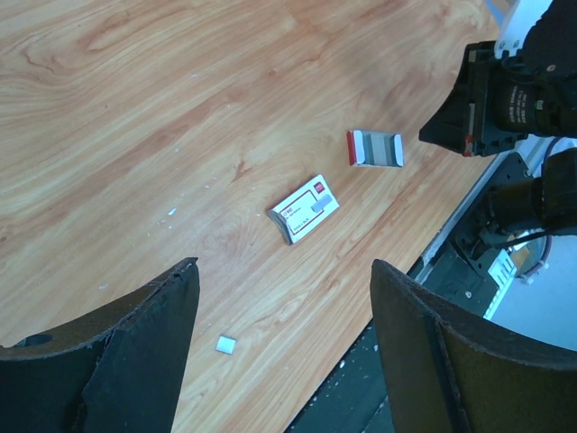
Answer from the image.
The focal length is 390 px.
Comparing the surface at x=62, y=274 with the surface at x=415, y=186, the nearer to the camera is the surface at x=62, y=274.
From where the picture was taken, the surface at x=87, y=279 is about 29.2 cm away.
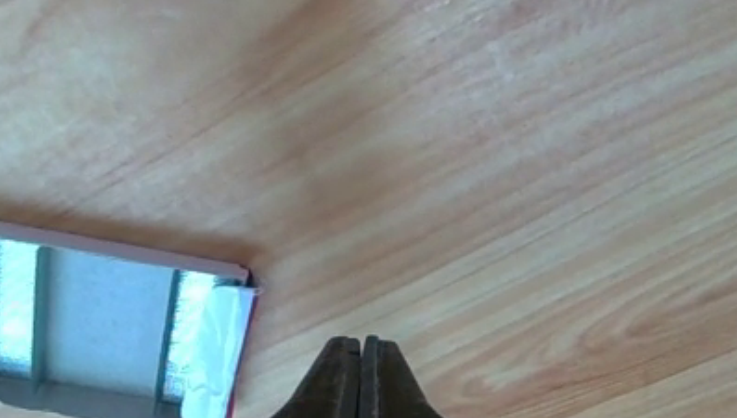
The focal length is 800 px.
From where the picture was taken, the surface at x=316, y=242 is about 16.3 cm away.
